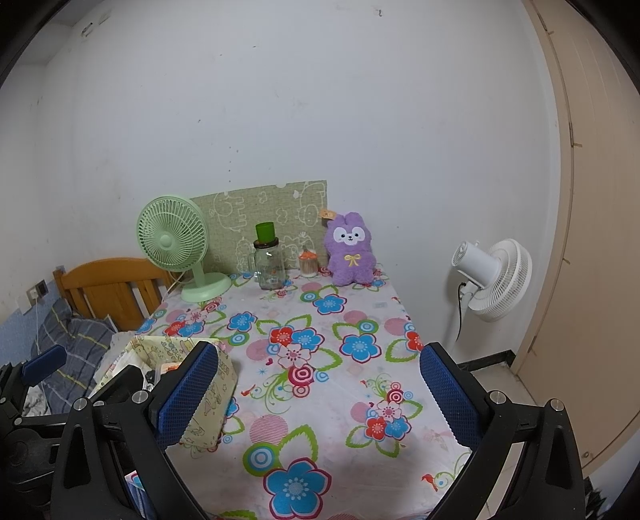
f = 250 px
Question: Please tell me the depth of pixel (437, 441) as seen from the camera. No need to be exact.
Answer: 0.25 m.

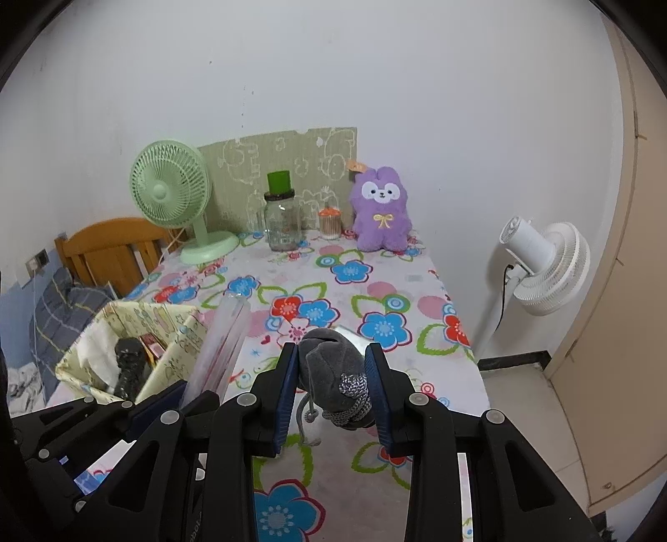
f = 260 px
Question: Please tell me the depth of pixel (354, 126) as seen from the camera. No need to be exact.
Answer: 0.55 m.

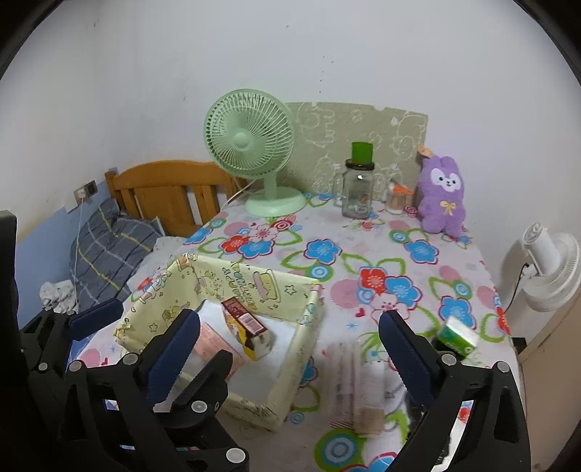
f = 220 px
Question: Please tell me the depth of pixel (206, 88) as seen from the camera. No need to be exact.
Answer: 0.57 m.

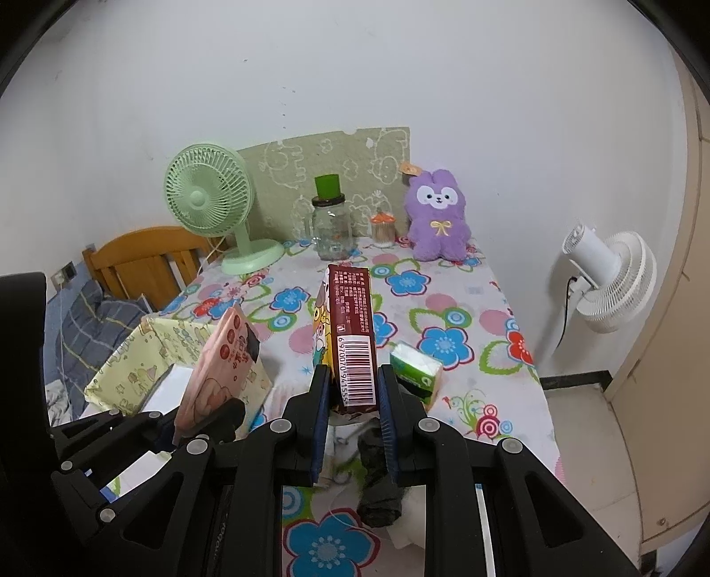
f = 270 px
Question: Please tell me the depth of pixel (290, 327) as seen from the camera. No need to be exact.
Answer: 0.43 m.

